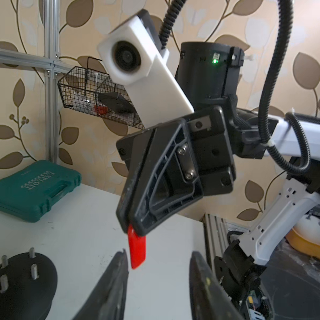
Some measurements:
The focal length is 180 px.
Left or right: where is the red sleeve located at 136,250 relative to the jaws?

left

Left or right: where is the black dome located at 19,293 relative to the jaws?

left

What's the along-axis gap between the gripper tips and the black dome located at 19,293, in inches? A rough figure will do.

4 in

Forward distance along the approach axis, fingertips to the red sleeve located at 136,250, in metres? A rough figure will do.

0.01 m

